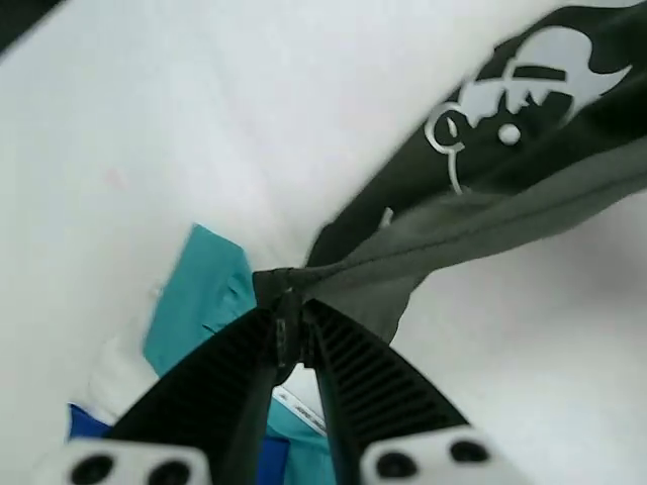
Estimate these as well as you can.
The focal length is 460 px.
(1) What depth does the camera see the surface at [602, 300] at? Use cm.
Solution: 26.1 centimeters
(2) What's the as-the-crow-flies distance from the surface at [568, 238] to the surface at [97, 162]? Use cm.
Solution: 32.7 centimeters
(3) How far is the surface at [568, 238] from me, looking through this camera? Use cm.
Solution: 26.4 centimeters
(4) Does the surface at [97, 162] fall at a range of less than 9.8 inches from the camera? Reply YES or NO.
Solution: NO
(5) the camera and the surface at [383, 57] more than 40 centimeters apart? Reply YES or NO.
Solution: NO
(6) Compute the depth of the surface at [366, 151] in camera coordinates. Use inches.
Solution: 11.6 inches
